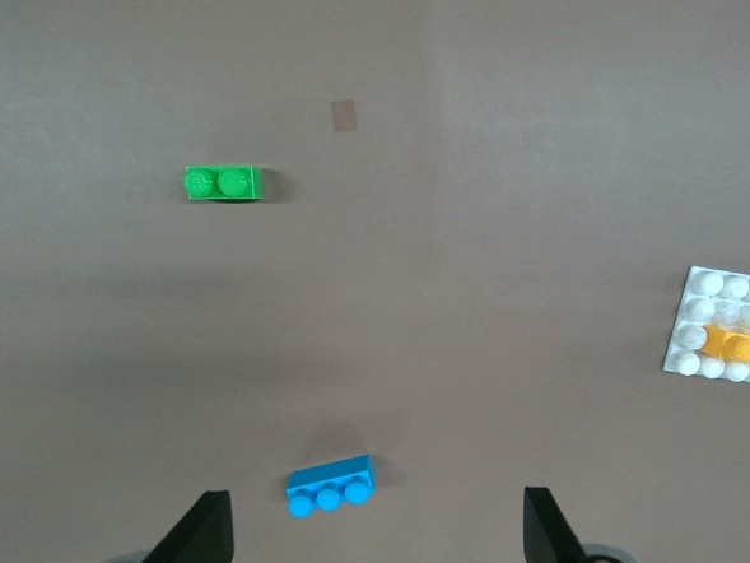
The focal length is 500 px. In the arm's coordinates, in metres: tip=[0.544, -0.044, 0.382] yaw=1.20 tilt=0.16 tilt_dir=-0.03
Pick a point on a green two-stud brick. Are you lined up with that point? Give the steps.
Green two-stud brick: pixel (236, 184)
Where the gripper would land: (382, 284)
Gap right in the image ≈ -0.131 m
Gap up in the image ≈ 0.109 m
Image right, in the arm's axes = (cos(yaw), sin(yaw)) = (cos(1.20), sin(1.20)) = (0.362, 0.932)
Image up, in the arm's axes = (-sin(yaw), cos(yaw)) = (-0.932, 0.362)
Move = gap right × image right + gap up × image up = -0.131 × (0.362, 0.932) + 0.109 × (-0.932, 0.362) = (-0.149, -0.083) m
Goal = tip + move = (0.544, -0.044) + (-0.149, -0.083) = (0.395, -0.127) m
Length of the move = √((-0.149)² + (-0.083)²) = 0.171 m
Lined up (within 0.02 m)? 0.171 ≥ 0.02, so no
